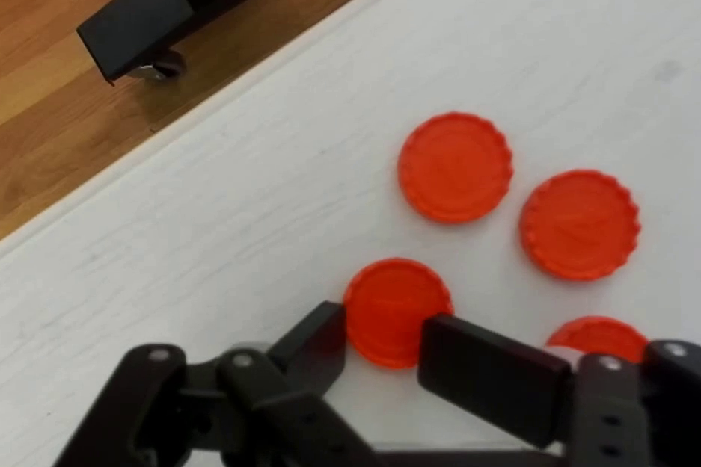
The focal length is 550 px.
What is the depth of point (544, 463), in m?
0.093
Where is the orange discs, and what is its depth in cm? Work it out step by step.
Position in the image: (455, 168)
Opposite edges: (397, 168), (512, 168)
Size in pixels = 512 - 397 = 115 px
Actual size ≈ 3.2 cm
Depth = focal length * actual size / size in pixels = 550 * 3.2 / 115 = 15.3 cm
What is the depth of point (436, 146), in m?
0.155
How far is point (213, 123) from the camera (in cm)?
16.1
